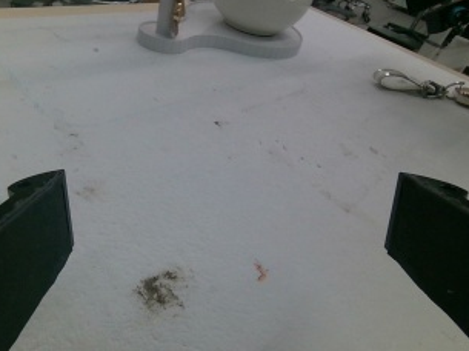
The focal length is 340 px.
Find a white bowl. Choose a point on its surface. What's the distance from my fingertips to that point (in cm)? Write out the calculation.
Where the fingertips would meet: pixel (224, 188), depth ≈ 11.4 cm
White bowl: pixel (262, 6), depth ≈ 38.9 cm
Forward = object depth − fingertip depth = 38.9 − 11.4 = 27.5 cm
Right of the fingertips ≈ 6.8 cm
Down from the fingertips ≈ -19.4 cm
Straight-line distance = √(forward² + right² + down²) = √(27.5² + 6.8² + (-19.4)²) = 34.3 cm
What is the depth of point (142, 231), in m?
0.18
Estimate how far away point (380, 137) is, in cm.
32.4
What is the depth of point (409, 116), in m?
0.38
